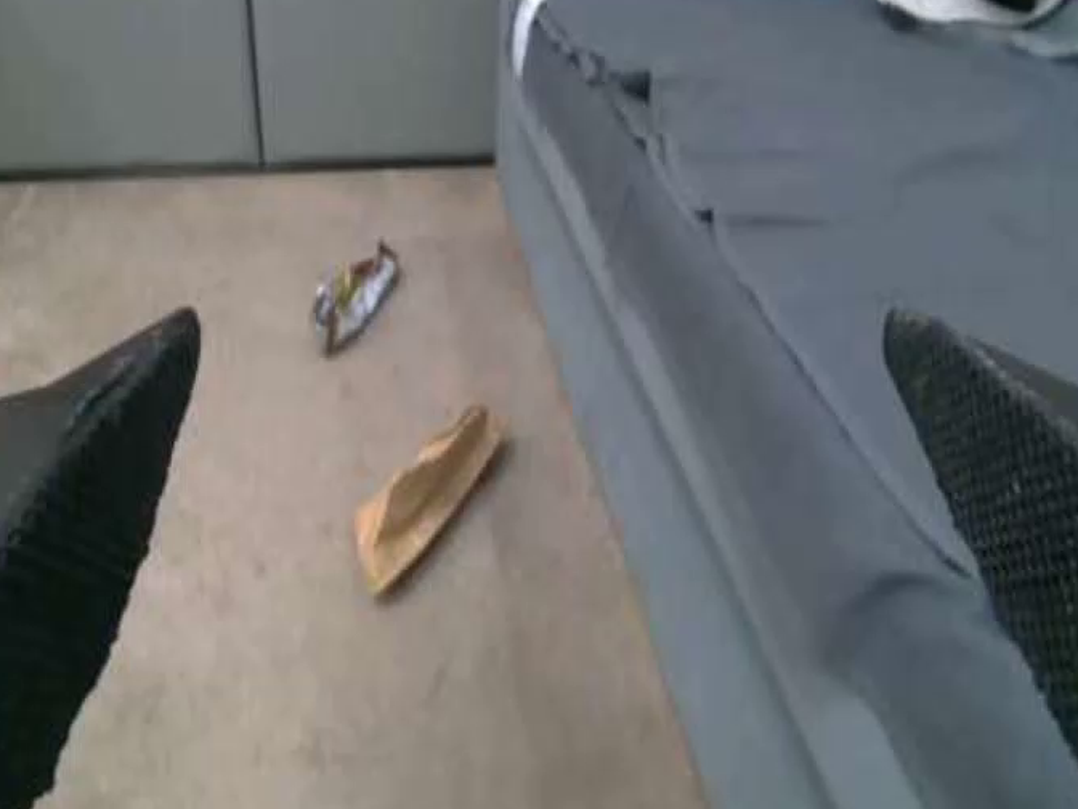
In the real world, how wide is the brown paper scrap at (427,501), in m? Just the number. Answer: 0.067
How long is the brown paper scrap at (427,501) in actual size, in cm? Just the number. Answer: 20.3
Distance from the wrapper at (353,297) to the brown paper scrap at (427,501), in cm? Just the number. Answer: 34.4
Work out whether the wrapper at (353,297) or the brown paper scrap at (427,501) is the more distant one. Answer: wrapper
